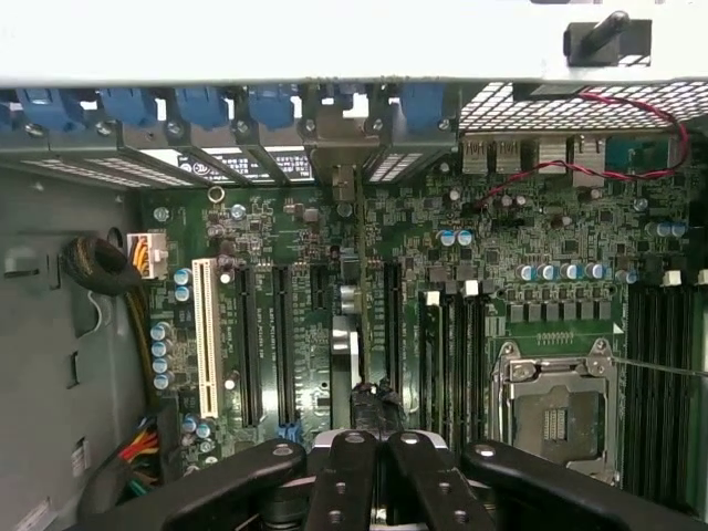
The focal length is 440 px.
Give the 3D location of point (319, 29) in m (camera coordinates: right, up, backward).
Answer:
(-0.007, 0.050, -0.089)

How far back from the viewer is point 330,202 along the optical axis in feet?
0.794

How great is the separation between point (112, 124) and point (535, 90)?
0.118 meters

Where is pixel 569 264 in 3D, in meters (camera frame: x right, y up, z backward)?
(0.122, 0.003, -0.244)

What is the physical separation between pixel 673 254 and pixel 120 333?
31.2 centimetres

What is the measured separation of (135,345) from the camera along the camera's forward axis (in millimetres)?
239

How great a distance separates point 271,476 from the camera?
0.301ft

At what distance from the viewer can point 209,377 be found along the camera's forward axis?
0.235 m

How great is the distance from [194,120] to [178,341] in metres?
0.155

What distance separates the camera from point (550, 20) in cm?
9.2

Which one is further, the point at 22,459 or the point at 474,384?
the point at 474,384

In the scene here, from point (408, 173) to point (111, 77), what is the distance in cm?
13.6

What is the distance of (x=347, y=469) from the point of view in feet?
0.298

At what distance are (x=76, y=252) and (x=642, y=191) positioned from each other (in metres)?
0.292

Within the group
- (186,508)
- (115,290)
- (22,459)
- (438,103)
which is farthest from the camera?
(115,290)

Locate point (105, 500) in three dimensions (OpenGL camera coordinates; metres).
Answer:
(-0.105, -0.098, -0.183)

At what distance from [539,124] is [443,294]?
9.5 cm

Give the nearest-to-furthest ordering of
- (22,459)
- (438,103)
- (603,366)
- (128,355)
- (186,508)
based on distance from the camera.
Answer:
1. (186,508)
2. (438,103)
3. (22,459)
4. (128,355)
5. (603,366)

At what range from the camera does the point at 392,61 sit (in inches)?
3.57

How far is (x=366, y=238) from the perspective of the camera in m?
0.244

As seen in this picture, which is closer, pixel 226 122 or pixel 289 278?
pixel 226 122

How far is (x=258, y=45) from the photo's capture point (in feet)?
0.292

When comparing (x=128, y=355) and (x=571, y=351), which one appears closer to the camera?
(x=128, y=355)
